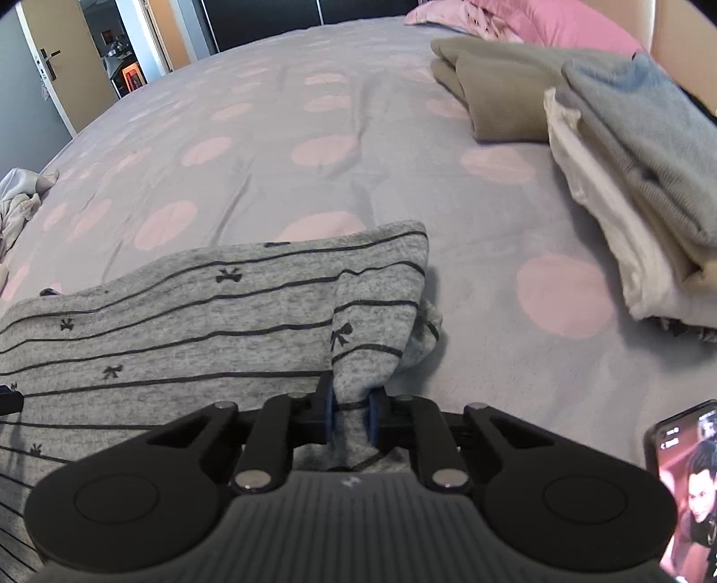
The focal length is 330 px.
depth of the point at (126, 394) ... 17.3 centimetres
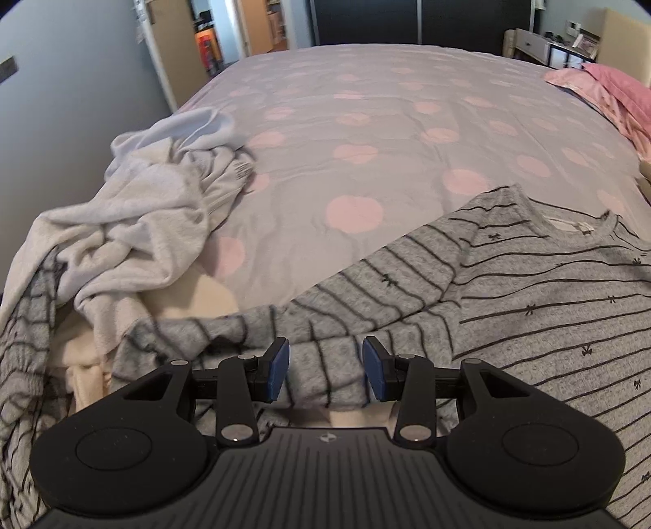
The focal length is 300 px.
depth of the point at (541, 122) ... 54.9 centimetres
